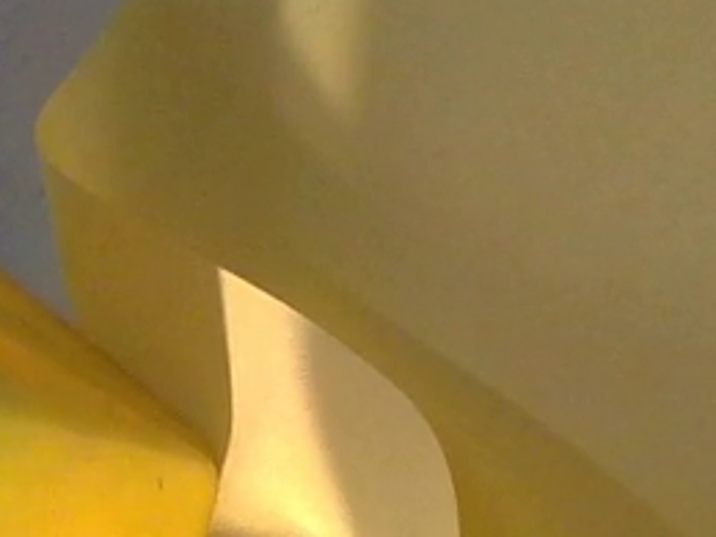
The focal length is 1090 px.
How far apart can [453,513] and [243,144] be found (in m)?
0.04

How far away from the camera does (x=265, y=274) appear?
11.0 cm

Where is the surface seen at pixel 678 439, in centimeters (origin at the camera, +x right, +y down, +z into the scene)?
(2.7, 1.4, 8.9)

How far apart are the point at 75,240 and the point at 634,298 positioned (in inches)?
2.48

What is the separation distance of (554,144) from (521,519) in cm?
3.4

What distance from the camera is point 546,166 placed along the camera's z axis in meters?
0.10

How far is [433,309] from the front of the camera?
10.2cm

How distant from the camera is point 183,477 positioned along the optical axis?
0.10m

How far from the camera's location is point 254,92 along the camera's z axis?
116 mm

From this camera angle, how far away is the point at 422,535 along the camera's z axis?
9.7 centimetres

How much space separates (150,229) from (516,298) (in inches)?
1.66

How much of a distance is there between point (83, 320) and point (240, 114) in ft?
0.09

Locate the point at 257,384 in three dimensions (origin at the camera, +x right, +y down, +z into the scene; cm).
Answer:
(-1.0, 1.1, 10.6)

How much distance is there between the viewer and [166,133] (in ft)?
0.40

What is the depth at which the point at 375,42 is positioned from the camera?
111 mm

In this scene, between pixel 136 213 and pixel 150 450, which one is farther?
pixel 136 213

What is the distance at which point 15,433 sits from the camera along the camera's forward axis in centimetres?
7.8

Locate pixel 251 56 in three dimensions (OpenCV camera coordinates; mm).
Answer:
(-11, -22, 117)
